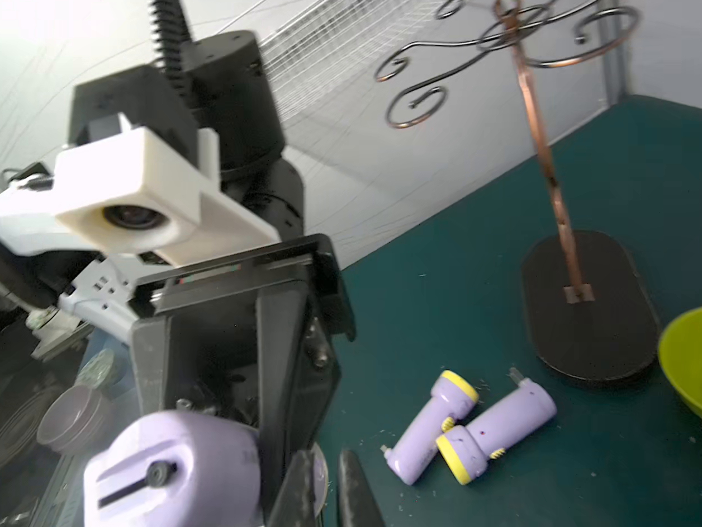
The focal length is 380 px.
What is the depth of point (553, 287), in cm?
49.1
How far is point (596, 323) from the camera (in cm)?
42.7
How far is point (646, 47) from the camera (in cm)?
63.6
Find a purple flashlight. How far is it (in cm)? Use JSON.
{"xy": [420, 440], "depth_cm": 41.8}
